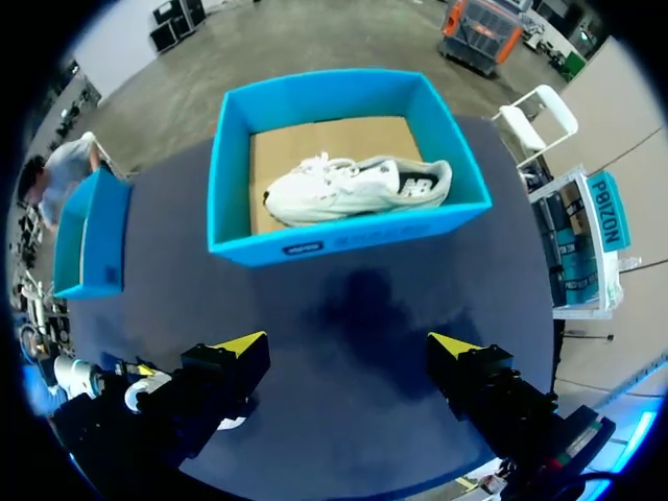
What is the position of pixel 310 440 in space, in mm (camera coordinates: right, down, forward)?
(-73, 352, 306)

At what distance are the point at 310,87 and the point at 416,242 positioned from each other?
351 mm

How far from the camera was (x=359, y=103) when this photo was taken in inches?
14.77

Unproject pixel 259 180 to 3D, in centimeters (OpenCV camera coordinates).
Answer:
(-17.1, -14.7, 37.9)

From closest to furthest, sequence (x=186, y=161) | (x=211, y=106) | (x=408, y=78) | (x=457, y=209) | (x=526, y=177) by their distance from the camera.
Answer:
(x=457, y=209)
(x=408, y=78)
(x=186, y=161)
(x=526, y=177)
(x=211, y=106)

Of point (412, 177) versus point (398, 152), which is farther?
point (398, 152)

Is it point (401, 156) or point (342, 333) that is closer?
point (342, 333)

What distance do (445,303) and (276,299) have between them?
299 millimetres

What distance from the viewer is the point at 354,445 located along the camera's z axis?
308 mm

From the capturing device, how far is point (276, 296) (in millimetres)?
352

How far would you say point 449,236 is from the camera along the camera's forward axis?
0.391m

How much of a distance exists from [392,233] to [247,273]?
252mm

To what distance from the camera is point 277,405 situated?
31.7cm

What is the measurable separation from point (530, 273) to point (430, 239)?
0.965 ft

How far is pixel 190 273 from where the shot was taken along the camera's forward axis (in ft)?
1.136

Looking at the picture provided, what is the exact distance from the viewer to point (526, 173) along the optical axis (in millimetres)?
1098

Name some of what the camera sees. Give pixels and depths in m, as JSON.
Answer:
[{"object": "white shoe", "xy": [355, 188], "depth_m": 0.281}]

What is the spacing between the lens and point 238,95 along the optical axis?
0.276 metres
